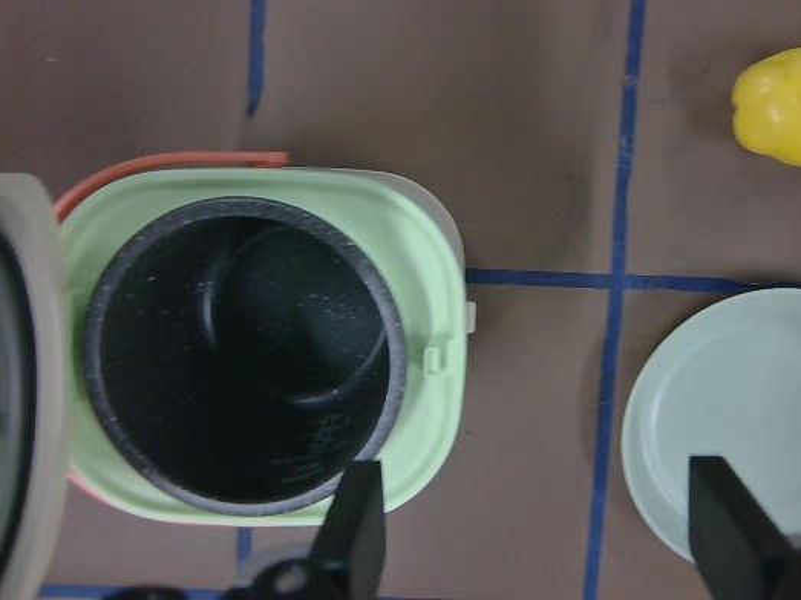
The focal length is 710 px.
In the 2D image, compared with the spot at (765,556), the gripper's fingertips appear higher.
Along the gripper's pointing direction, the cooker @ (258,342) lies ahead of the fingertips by 24 centimeters.
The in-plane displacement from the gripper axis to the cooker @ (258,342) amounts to 14 centimeters left and 3 centimeters down.
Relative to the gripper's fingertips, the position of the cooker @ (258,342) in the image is higher.
